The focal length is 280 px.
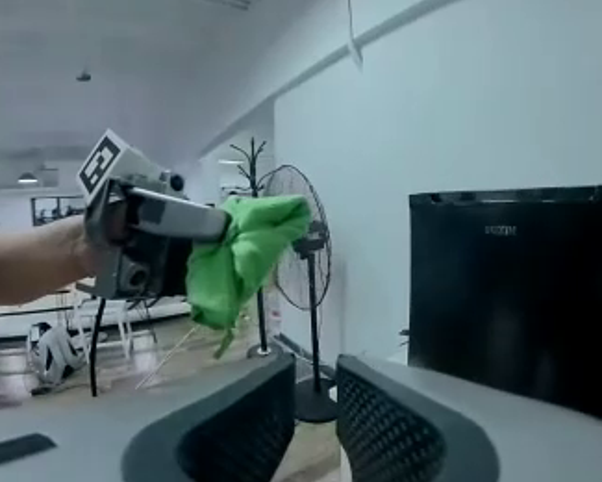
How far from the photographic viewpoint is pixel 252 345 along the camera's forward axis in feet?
7.813

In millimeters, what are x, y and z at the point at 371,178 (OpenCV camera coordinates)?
(367, -324, 1414)

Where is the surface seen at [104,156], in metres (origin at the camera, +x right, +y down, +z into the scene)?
(-0.188, -0.078, 0.234)

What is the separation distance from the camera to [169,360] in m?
2.127

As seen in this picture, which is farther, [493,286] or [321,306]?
[321,306]

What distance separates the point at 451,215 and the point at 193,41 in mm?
3921

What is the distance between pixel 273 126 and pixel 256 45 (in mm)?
927

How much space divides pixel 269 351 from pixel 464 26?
2.463 m

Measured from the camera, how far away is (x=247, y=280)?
19.0 cm

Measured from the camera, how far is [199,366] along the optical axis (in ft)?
6.770

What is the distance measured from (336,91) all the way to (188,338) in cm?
240.5

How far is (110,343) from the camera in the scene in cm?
223.1

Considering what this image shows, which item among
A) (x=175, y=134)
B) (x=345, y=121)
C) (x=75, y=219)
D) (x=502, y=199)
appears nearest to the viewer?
(x=75, y=219)

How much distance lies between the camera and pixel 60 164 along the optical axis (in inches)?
139.17

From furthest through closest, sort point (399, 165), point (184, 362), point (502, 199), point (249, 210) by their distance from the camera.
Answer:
point (184, 362) > point (399, 165) > point (502, 199) > point (249, 210)

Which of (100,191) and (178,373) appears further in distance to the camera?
(178,373)

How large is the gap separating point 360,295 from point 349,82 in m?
1.232

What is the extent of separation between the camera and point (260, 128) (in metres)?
2.525

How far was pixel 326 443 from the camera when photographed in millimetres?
1287

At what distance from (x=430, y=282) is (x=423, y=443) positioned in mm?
516

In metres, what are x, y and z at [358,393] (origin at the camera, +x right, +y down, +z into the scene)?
(0.019, 0.054, 0.091)

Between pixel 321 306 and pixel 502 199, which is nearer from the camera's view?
pixel 502 199

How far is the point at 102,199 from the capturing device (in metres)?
0.214
